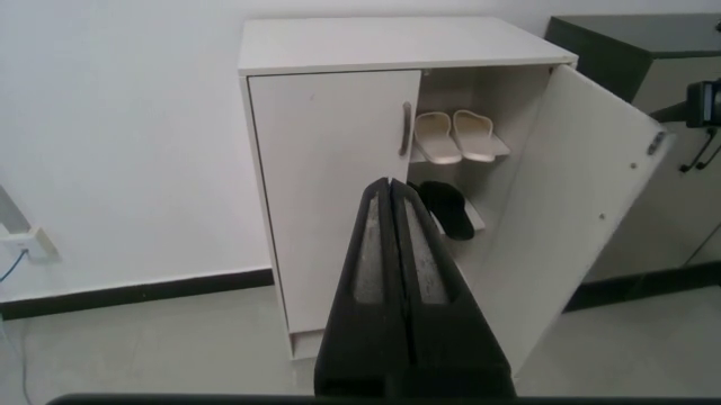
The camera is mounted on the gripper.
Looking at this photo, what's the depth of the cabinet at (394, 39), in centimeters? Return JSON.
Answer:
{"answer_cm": 53.6}
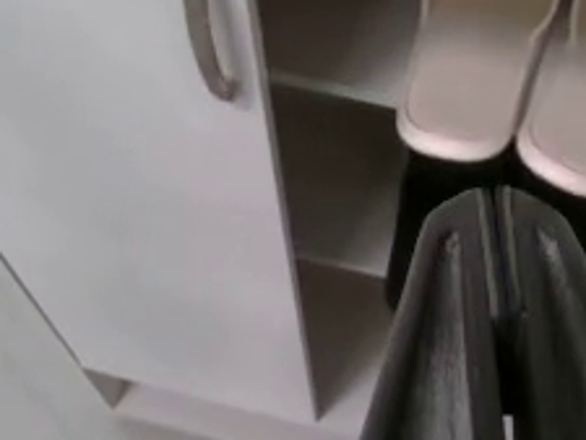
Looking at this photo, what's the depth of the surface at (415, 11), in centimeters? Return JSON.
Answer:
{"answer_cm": 58.2}
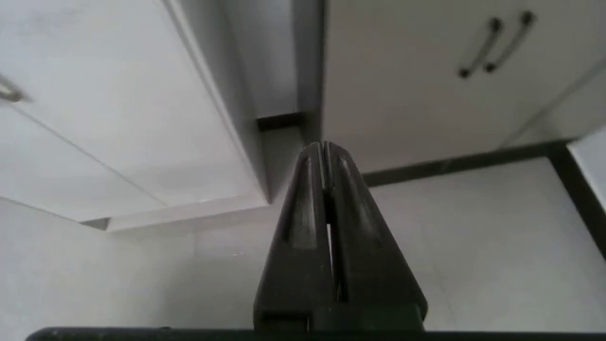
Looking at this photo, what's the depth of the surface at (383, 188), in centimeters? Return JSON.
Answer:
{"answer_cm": 114.9}
